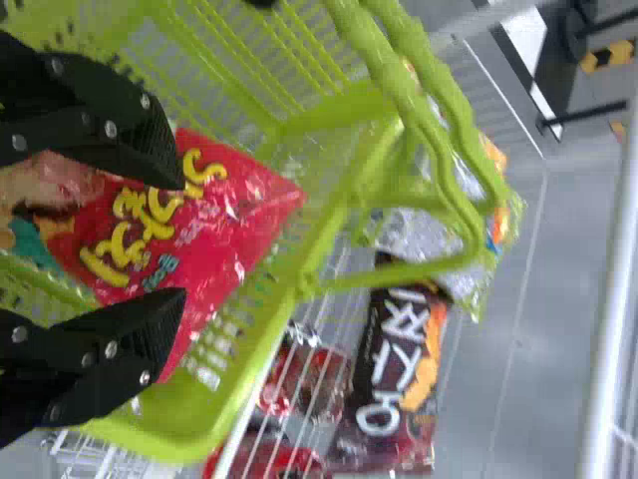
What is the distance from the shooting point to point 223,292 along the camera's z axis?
0.292 m

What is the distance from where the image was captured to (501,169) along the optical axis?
0.566 m

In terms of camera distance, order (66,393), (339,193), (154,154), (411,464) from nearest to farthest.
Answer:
(66,393)
(154,154)
(339,193)
(411,464)

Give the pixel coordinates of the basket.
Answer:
(175, 438)

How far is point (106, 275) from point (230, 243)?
0.286ft

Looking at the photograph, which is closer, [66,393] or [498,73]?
[66,393]

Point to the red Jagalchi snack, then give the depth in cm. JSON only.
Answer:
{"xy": [239, 199], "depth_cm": 29.5}

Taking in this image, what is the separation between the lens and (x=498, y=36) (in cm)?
201.2

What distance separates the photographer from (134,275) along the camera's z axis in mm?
272

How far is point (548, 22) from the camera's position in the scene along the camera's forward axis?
2.339 m

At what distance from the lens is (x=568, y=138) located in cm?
252.6

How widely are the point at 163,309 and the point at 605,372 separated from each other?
202 mm

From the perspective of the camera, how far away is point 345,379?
0.433 meters

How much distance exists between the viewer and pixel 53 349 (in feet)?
0.346

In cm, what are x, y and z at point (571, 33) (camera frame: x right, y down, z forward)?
(157.7, -129.8, 247.3)

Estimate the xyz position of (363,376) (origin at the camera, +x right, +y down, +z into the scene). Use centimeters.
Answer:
(4.2, 14.6, 40.9)

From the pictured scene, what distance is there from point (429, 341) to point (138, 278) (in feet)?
0.978

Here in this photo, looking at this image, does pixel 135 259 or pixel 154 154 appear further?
pixel 135 259

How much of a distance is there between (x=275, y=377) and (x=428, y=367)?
165 mm
